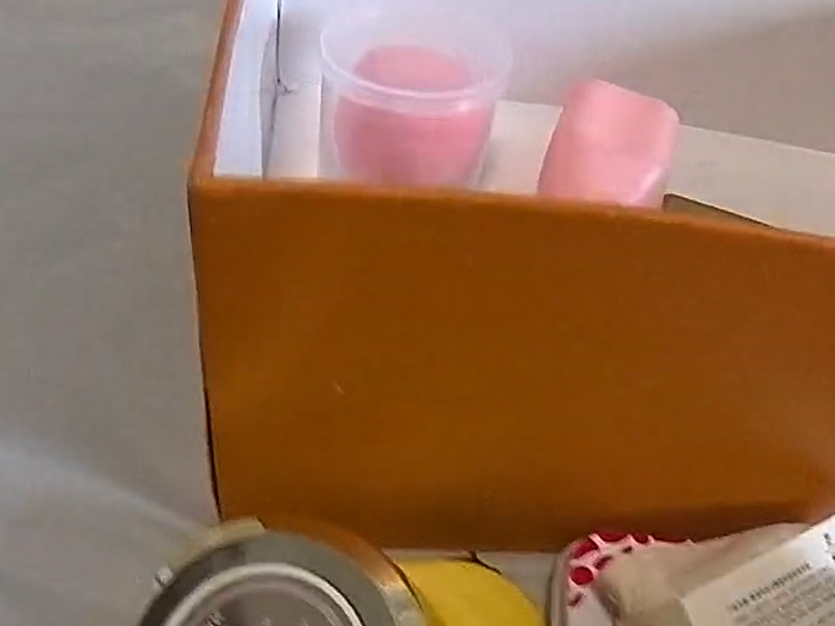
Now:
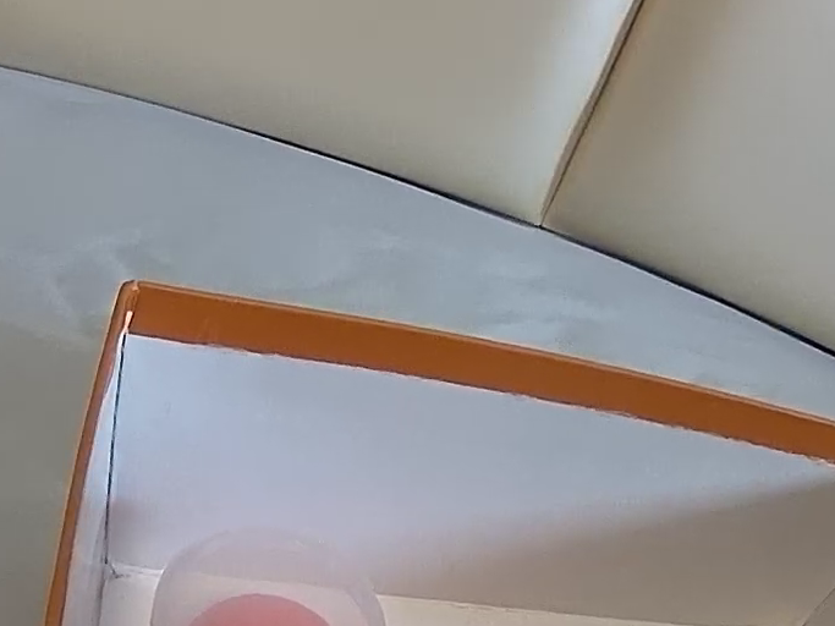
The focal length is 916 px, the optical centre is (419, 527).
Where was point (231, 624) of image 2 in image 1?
[385, 58]
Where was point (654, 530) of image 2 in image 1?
[744, 35]
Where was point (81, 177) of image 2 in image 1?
out of view
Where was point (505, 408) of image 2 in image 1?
out of view
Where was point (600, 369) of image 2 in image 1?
out of view
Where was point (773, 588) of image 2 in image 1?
out of view
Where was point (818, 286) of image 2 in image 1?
out of view
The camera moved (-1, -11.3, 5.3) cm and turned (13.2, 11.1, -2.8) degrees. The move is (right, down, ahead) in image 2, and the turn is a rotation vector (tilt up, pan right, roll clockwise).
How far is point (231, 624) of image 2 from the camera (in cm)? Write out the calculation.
Match in image 1: (385, 58)
Lens distortion: too large to triangulate
Estimated depth ≈ 23.2 cm
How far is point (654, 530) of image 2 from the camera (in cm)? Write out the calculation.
Match in image 1: (744, 35)
Lens distortion: too large to triangulate
Estimated depth ≈ 30.9 cm
